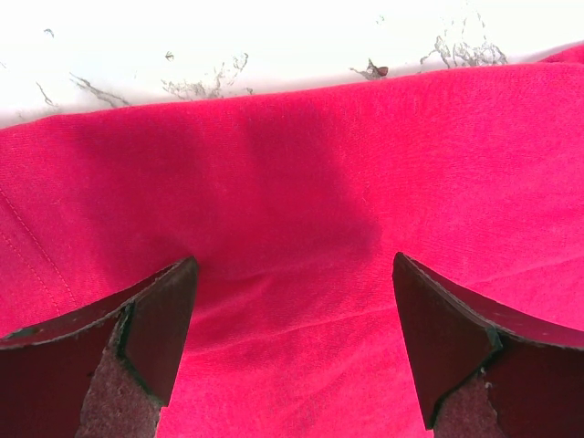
the red cloth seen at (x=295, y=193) left-right offset relative to the gripper: 0.001 meters right
the red cloth forward separation from the jaw tips along the tool axis: 0.019 meters
